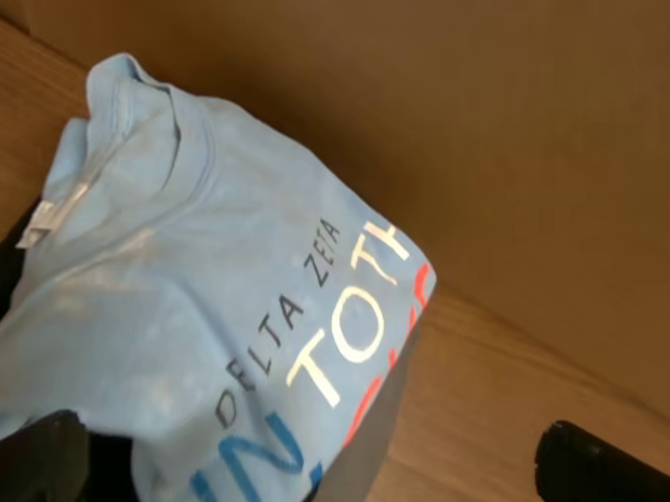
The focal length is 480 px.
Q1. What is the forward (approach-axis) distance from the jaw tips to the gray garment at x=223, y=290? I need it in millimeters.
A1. 137 mm

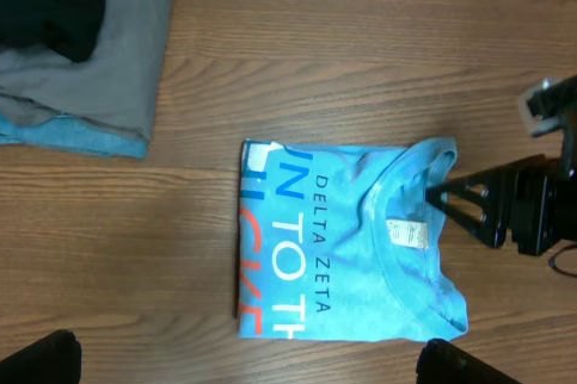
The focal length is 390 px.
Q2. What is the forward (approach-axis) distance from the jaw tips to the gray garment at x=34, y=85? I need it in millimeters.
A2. 290 mm

